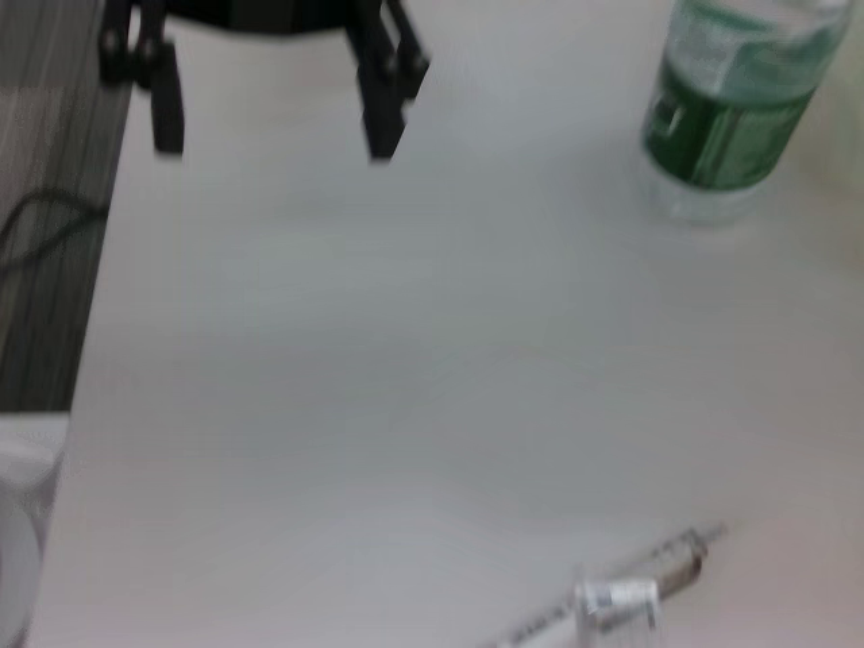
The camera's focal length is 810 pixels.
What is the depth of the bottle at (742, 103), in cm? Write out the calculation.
Real span ≈ 5.6 cm
Edges: (655, 81), (800, 118)
Span in the image = √((800 − 655)² + (118 − 81)²) = 150 px
Depth = focal length × real span / span in the image = 810 × 5.6 / 150 = 30.2 cm
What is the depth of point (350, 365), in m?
0.339
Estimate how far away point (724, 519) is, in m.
0.305
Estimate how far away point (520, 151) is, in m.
0.393
